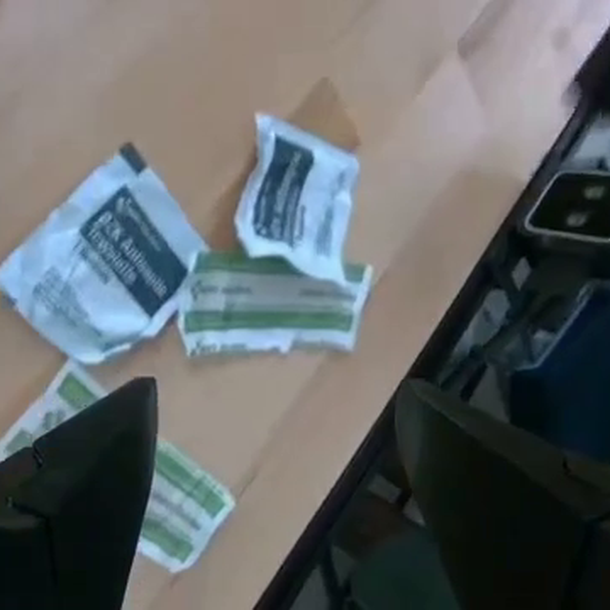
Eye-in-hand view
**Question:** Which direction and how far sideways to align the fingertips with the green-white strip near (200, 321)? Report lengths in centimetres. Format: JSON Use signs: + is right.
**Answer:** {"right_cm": -1.9}

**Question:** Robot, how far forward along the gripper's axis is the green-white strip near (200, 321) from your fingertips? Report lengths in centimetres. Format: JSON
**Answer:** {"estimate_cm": 7.2}

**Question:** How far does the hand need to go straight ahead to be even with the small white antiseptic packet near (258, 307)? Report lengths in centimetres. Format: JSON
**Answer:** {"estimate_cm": 8.6}

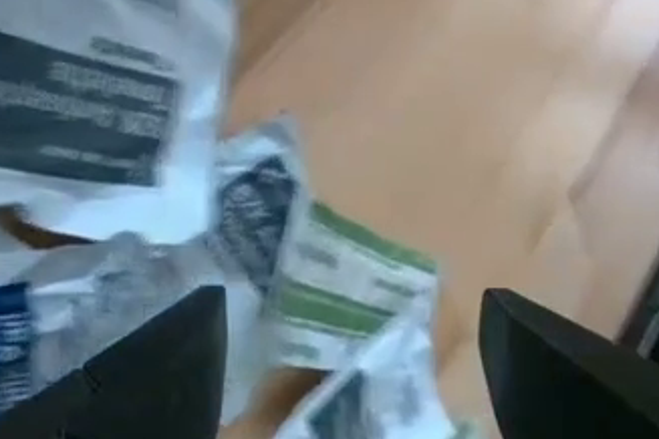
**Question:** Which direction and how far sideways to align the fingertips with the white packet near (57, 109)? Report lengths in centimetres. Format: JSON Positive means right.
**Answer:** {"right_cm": -4.7}

